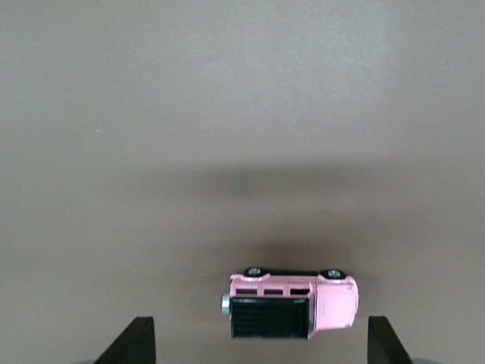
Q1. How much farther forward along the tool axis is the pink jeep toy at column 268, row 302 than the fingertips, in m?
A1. Still 0.155 m.

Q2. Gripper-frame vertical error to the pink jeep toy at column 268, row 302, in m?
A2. Go 0.055 m down.

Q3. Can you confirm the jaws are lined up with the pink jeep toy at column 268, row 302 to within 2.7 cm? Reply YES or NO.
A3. NO.

